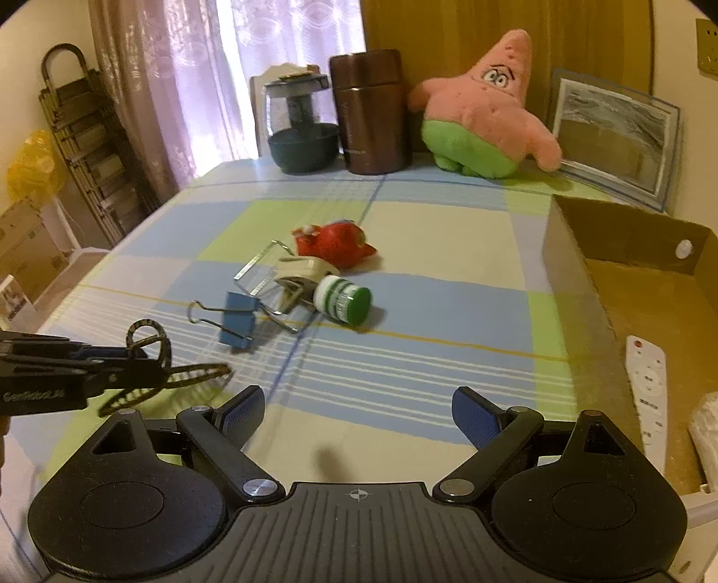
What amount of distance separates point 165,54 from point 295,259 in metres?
1.80

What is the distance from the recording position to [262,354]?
0.25 m

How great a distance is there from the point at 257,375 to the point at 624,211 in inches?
13.75

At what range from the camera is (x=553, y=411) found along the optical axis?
17.7 centimetres

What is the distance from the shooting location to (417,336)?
240 mm

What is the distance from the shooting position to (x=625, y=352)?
0.19 meters

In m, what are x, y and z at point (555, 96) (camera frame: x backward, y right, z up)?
(-0.376, 0.308, 0.331)

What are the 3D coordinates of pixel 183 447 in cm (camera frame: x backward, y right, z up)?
(-7.7, -4.7, -3.7)

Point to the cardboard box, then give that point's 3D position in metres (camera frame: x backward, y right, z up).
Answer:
(579,278), at (-0.181, 0.143, 0.020)

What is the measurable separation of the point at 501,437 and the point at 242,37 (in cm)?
167.8

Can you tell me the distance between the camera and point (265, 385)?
22.3cm

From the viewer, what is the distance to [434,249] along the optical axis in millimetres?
317

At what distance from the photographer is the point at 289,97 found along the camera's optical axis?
44.5 centimetres

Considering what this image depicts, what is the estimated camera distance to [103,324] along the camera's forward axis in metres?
0.29

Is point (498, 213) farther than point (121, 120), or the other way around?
point (121, 120)

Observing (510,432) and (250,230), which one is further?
(250,230)

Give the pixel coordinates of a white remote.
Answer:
[649,395]

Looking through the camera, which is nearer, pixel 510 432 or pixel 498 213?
pixel 510 432

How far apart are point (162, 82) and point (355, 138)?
5.263 ft
